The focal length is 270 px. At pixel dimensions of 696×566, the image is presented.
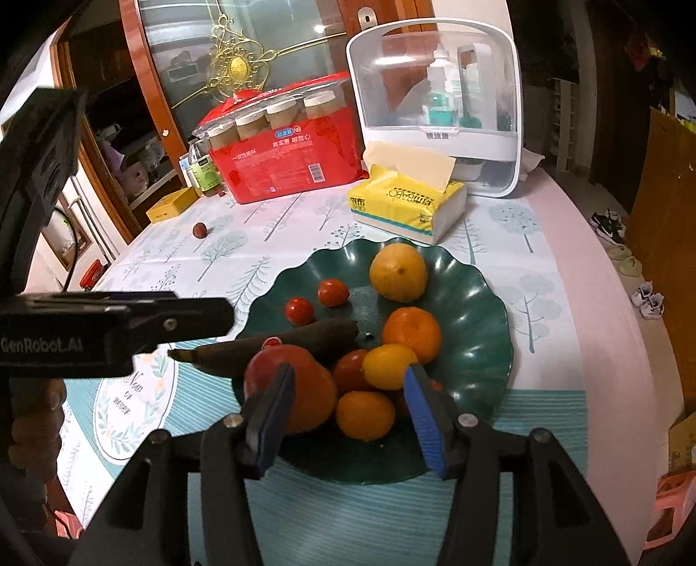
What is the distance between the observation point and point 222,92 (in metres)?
0.510

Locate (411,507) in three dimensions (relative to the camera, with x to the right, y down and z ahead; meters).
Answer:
(0.043, 0.143, 0.138)

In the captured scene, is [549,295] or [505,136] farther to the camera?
[505,136]

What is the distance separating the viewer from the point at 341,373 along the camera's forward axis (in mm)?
184

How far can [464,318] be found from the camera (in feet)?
0.725

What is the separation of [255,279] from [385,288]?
0.185 m

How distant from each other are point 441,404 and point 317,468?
113 mm

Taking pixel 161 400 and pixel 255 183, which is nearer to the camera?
pixel 161 400

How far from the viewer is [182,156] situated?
656 mm

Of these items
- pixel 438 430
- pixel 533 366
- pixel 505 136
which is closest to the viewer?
pixel 438 430

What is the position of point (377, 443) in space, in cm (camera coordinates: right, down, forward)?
(2.0, 10.1, 16.6)

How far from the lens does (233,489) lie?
0.160 feet

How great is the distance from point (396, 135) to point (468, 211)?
15.4 centimetres

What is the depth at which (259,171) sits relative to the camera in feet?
1.504

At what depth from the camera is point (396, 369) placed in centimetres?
15.9

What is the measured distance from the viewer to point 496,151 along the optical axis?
28.9 centimetres

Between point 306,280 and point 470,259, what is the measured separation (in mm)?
187

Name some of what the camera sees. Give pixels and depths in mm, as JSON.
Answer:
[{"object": "scalloped dark-green plastic plate", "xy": [473, 304], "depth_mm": 220}, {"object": "blackened banana", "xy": [308, 337], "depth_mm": 213}]
